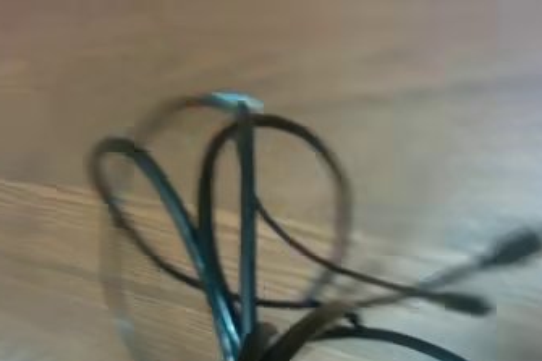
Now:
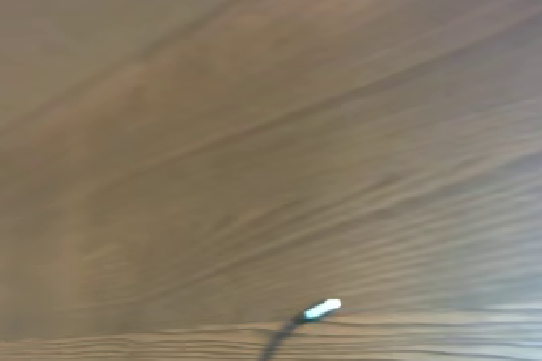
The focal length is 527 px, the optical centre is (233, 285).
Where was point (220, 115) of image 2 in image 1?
out of view
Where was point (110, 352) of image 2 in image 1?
[3, 201]
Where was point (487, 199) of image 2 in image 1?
[516, 107]
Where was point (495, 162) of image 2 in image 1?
out of view
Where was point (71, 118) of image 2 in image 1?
out of view
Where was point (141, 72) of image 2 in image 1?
out of view
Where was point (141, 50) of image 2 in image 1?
out of view
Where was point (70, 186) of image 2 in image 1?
out of view
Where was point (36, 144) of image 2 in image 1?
out of view
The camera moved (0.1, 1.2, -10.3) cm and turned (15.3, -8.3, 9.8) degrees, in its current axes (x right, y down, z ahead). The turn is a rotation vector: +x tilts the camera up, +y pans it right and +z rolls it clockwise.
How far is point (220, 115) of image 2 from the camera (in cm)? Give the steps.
Same point in image 1: out of view, so can't triangulate
Depth ≈ 59.6 cm
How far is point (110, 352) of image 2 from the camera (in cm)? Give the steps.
Same point in image 1: (3, 201)
Lens distortion: small
With the camera's turn undone = (3, 201) rotated by (-15.3, 8.3, -9.8) degrees = (90, 375)
Shift in y = 375 - 352 = 23 px
Pixels from centre = 375 - 285 = 90 px
Depth = (focal length × move down - pixels from centre × move ahead) / shift = (527 × 1.2 - 90 × (-10.3)) / 23 = (632.4 - (-927)) / 23 = 1559.4 / 23 = 67.8 cm
